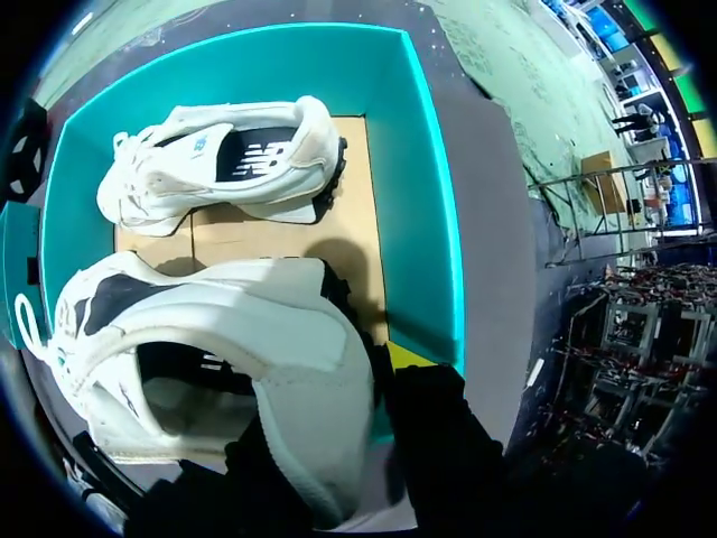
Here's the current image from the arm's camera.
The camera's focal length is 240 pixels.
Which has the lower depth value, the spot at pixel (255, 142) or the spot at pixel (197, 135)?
When the spot at pixel (255, 142) and the spot at pixel (197, 135) are compared by distance to the camera, the closer is the spot at pixel (197, 135).

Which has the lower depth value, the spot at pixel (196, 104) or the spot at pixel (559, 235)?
When the spot at pixel (196, 104) and the spot at pixel (559, 235) are compared by distance to the camera, the closer is the spot at pixel (196, 104).

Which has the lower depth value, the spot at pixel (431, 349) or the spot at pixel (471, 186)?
When the spot at pixel (431, 349) and the spot at pixel (471, 186) are compared by distance to the camera, the closer is the spot at pixel (431, 349).

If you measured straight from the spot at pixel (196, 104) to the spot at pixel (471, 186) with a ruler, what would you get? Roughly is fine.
The spot at pixel (196, 104) and the spot at pixel (471, 186) are 347 mm apart.

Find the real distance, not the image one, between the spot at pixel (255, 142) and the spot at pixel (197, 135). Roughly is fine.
The segment joining the spot at pixel (255, 142) and the spot at pixel (197, 135) has a length of 58 mm.

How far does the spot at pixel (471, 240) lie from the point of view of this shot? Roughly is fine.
From the lens, the spot at pixel (471, 240) is about 292 mm away.

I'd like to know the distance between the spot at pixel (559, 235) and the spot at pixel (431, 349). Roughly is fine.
The distance of the spot at pixel (559, 235) from the spot at pixel (431, 349) is about 1962 mm.

